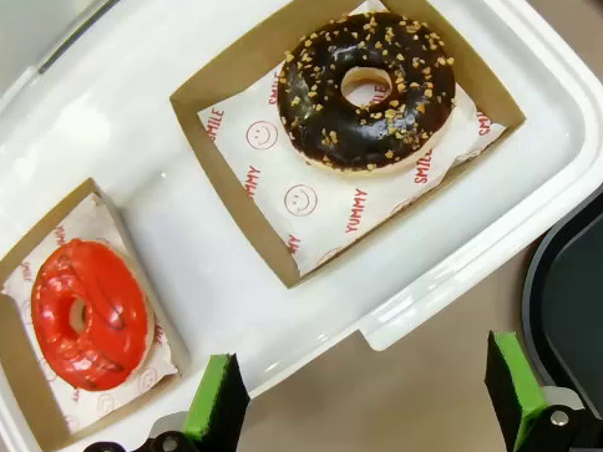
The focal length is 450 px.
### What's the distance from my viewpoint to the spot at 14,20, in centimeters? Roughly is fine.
Maybe 25 cm.

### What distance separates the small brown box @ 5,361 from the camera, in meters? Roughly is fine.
0.26 m, roughly.

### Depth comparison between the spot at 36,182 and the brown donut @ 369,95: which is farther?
My answer is the spot at 36,182.

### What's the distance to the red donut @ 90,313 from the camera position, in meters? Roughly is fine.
0.23 m from the camera.

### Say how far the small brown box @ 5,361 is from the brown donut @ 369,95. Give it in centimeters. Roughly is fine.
Best guess: 30 cm.

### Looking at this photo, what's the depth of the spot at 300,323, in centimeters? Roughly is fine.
The spot at 300,323 sits about 23 cm away.

